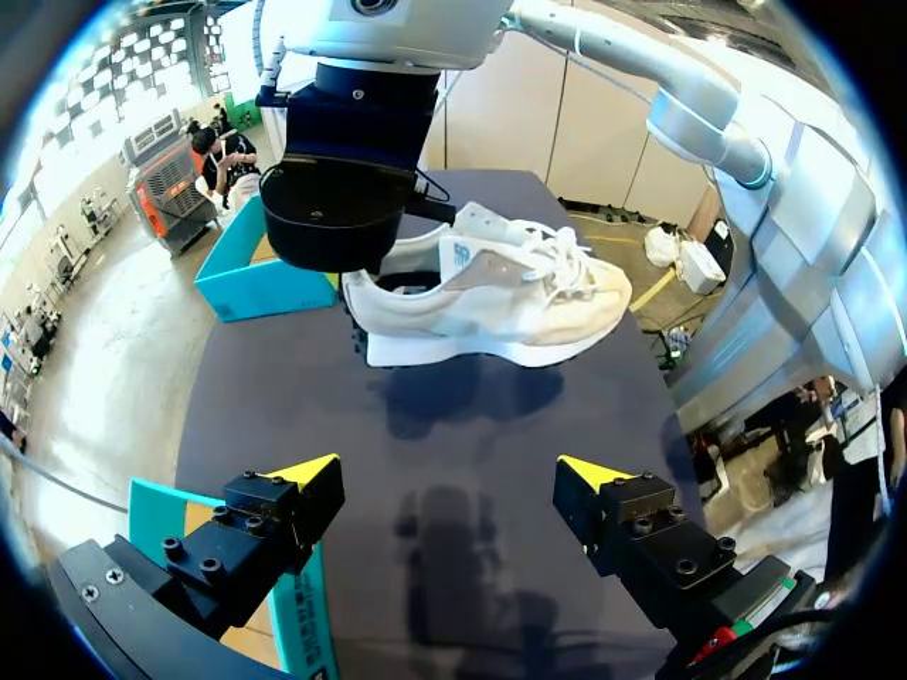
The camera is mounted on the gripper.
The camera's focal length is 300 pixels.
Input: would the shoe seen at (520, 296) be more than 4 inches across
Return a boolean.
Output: true
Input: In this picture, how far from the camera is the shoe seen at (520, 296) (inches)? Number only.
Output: 9.2
